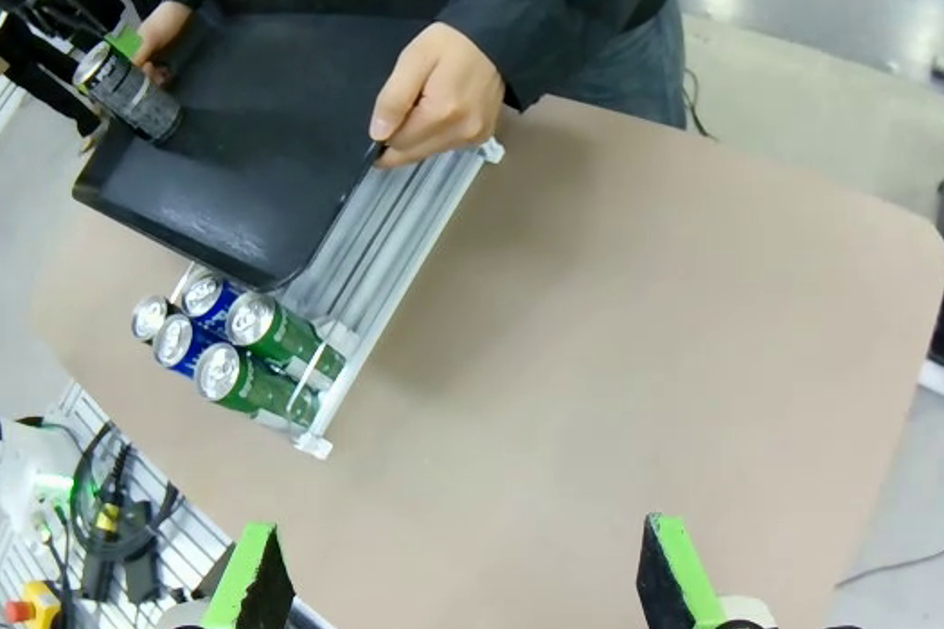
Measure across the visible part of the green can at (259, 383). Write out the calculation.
Physical size ≈ 4.7 cm
Edge pixels: (244, 412), (269, 366)
Size in pixels = √((269 − 244)² + (412 − 366)²) = 52 px
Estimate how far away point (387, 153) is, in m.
0.455
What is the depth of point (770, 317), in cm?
53.7
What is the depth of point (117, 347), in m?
0.803
